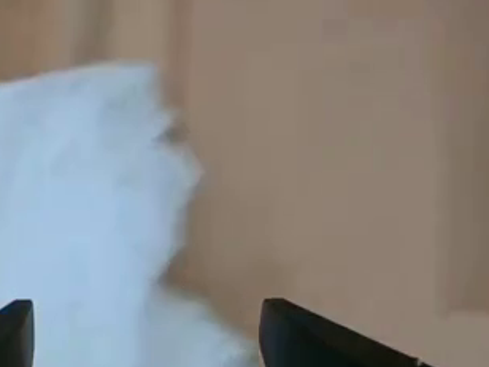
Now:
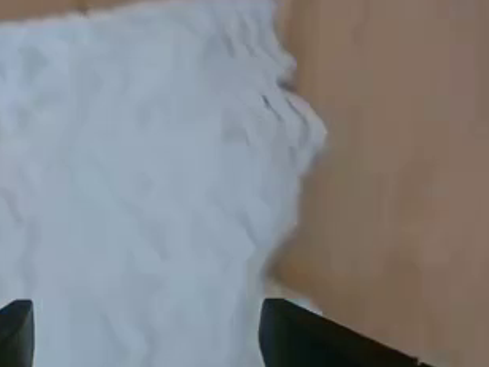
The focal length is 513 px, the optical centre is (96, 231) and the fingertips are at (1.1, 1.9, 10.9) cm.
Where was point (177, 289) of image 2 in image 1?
[95, 302]
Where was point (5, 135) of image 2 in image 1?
out of view
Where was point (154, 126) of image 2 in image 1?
[68, 172]
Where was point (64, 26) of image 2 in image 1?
out of view
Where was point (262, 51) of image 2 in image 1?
[152, 108]
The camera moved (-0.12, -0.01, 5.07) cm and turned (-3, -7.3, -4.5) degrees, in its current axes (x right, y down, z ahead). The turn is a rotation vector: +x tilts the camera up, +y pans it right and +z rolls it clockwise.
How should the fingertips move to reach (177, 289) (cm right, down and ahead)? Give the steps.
Match in image 1: (95, 302)
Lens distortion: small
Corrected for the turn = (95, 302) rotated by (3, 7.3, 4.5) degrees = (156, 277)
Parallax in x = 156 - 177 = -21 px
Pixels from centre = 156 - 96 = 60 px
Depth = (focal length * move right - pixels from centre * move ahead) / parallax = (513 * (-0.12) - 60 * 5.07) / (-21) = (-61.56 - 304.2) / (-21) = -365.76 / (-21) = 17.4 cm
Right of the camera = (x - centre x) * depth / focal length = (177 - 96) * 17.4 / 513 = 2.7 cm
Down from the camera = (y - centre y) * depth / focal length = (289 - 231) * 17.4 / 513 = 2.0 cm
Offset = (right, down, depth) - fingertips = (2.7, 2.0, 17.4) - (1.1, 1.9, 10.9) = (1.6, 0.1, 6.5) cm
Between the fingers? no
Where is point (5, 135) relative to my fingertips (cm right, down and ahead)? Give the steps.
Match in image 1: out of view, so can't triangulate
Estimated depth ≈ 22.0 cm
Right of the camera = (x - centre x) * depth / focal length = (5 - 96) * 22.0 / 513 = -3.9 cm
Down from the camera = (y - centre y) * depth / focal length = (135 - 231) * 22.0 / 513 = -4.1 cm
Offset = (right, down, depth) - fingertips = (-3.9, -4.1, 22.0) - (1.1, 1.9, 10.9) = (-5.0, -6.0, 11.1) cm
Between the fingers? no
